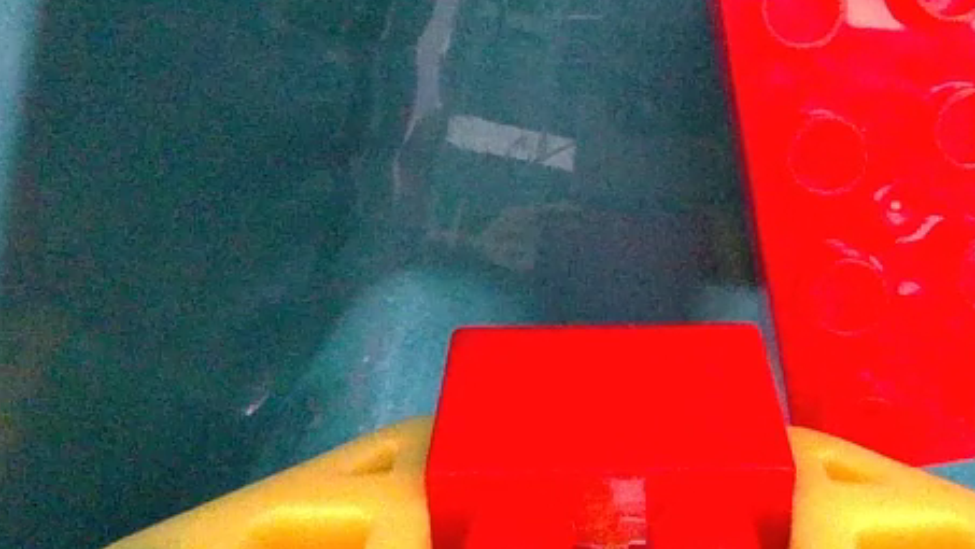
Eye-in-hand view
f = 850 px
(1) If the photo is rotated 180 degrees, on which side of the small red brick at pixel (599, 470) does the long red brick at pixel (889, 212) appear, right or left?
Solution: left
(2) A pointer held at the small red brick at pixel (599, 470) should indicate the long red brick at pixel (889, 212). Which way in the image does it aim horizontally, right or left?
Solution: right
